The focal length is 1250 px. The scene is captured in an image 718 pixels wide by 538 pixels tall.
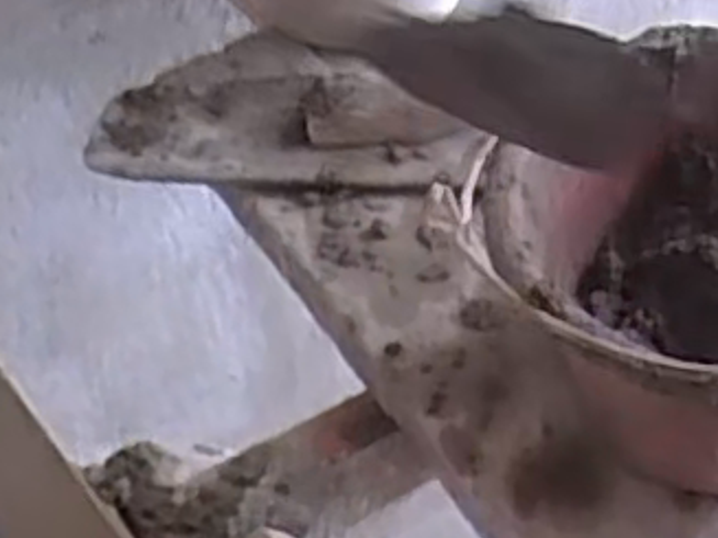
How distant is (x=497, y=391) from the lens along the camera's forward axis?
28.29 inches

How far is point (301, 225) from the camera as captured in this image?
0.823 meters

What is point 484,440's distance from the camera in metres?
0.700

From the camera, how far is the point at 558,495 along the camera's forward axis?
0.669 metres

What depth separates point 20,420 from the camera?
768 millimetres

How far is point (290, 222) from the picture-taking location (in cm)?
82.8

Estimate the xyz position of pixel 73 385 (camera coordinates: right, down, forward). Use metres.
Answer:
(-0.269, 0.112, 1.335)

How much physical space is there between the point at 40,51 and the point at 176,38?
4.30 inches

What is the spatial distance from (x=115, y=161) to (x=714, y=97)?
0.497m

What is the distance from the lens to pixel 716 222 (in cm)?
66.2

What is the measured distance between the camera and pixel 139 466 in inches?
30.42

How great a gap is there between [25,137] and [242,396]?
1.591ft

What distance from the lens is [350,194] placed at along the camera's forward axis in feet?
2.712

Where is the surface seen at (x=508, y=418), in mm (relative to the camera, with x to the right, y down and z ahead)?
(85, 84, 707)

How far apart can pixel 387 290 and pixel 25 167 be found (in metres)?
0.459

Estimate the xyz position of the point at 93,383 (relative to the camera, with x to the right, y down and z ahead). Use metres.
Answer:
(-0.255, 0.112, 1.354)
